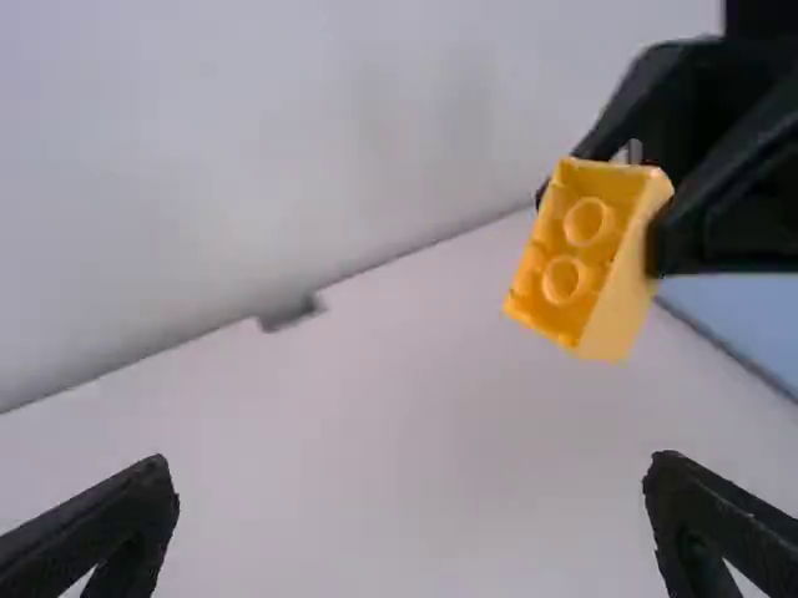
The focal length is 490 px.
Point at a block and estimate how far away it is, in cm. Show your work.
Location: (580, 289)
Endpoints: (562, 346), (628, 164)
Span in the image = sqrt((628 - 562)**2 + (346 - 164)**2) = 194 px
Actual span ~ 4.6 cm
Distance = focal length * actual span / span in the image = 490 * 4.6 / 194 = 11.6 cm
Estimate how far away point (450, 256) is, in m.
0.579
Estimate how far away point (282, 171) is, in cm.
42.9
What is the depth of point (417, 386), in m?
0.445
